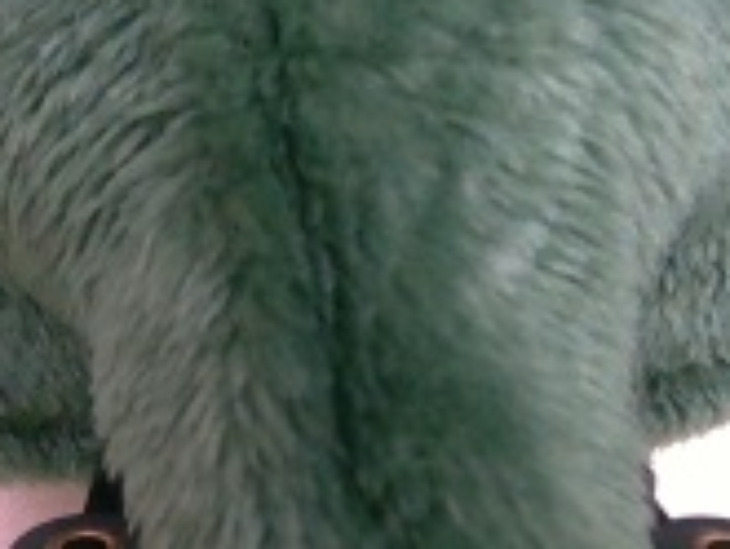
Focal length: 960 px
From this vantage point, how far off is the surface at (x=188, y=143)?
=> 2.7 inches
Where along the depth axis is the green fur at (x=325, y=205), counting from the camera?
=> 2.7 inches
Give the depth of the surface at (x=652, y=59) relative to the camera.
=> 3.0 inches
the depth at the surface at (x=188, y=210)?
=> 2.7 inches
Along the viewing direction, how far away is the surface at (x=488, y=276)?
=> 2.7 inches
